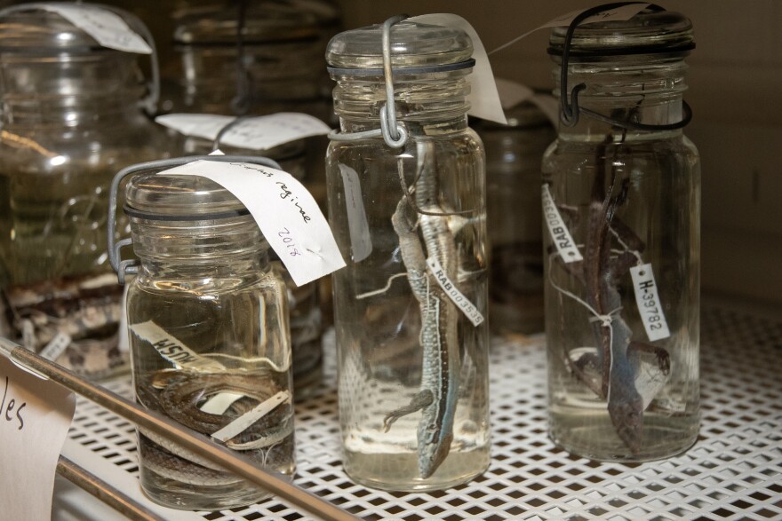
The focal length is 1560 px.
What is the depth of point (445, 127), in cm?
74.9
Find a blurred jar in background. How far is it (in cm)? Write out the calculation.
Location: (516, 217)
Endpoints: (514, 332), (518, 105)
Span in pixels = √((518 - 514)² + (332 - 105)²) = 227 px
Physical span ≈ 14.4 cm
Depth = focal length · physical span / span in pixels = 1560 · 14.4 / 227 = 99.0 cm
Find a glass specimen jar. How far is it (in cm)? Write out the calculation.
Location: (408, 260)
Endpoints: (401, 22), (418, 487)
Span in pixels = √((418 - 401)² + (487 - 22)²) = 465 px
Physical span ≈ 22.5 cm
Depth = focal length · physical span / span in pixels = 1560 · 22.5 / 465 = 75.5 cm
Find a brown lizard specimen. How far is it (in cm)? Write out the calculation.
Location: (608, 304)
Endpoints: (602, 142), (632, 451)
Span in pixels = √((632 - 602)² + (451 - 142)²) = 310 px
Physical span ≈ 15.5 cm
Depth = focal length · physical span / span in pixels = 1560 · 15.5 / 310 = 78.0 cm
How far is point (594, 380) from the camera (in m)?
0.788
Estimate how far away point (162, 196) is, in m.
0.729
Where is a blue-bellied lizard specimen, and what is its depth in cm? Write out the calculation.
Location: (431, 318)
Endpoints: (423, 142), (434, 472)
Span in pixels = √((434 - 423)² + (472 - 142)²) = 330 px
Physical span ≈ 15.9 cm
Depth = focal length · physical span / span in pixels = 1560 · 15.9 / 330 = 75.2 cm
